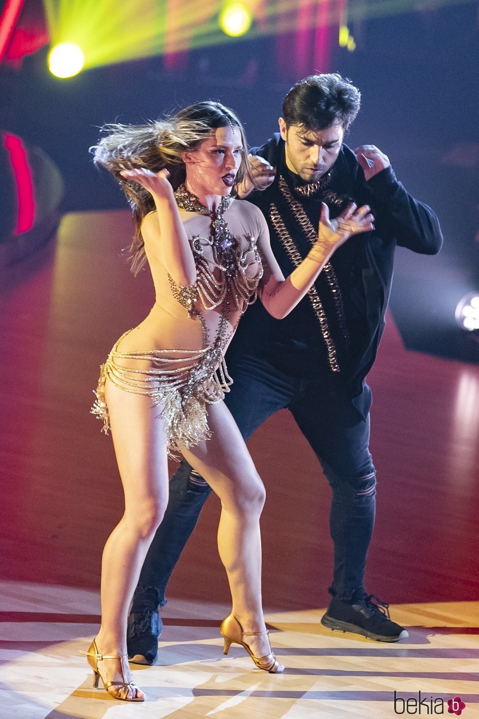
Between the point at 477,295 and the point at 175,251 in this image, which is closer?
the point at 175,251

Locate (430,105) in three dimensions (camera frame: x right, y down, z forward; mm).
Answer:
(1400, -1858, 14289)

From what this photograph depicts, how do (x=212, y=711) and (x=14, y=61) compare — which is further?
(x=14, y=61)

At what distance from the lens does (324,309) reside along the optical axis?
6.00 meters

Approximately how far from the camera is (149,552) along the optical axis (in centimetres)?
563

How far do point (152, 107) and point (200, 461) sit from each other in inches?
438

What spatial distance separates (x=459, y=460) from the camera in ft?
32.5

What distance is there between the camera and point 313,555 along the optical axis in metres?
7.21

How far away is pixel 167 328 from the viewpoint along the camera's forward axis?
16.3ft

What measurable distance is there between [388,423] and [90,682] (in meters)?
6.04

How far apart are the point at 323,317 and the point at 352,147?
8566mm

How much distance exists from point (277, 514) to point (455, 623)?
72.6 inches

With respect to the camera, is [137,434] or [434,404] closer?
[137,434]

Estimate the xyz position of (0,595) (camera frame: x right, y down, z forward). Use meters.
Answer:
(-0.74, 0.73, 6.05)

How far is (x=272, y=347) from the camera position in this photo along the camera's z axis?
594 centimetres

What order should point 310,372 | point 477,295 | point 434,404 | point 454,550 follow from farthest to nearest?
point 477,295 → point 434,404 → point 454,550 → point 310,372

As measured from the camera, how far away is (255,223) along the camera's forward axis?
17.0 feet

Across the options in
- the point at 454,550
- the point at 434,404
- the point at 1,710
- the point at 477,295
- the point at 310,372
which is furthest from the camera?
the point at 477,295

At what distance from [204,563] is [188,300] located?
216 centimetres

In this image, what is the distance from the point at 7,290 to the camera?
48.1 feet

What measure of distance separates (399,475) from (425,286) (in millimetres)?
5614

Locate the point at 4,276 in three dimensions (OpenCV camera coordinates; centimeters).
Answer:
(-185, -66, 1537)

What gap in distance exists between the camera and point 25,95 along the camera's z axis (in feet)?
55.4
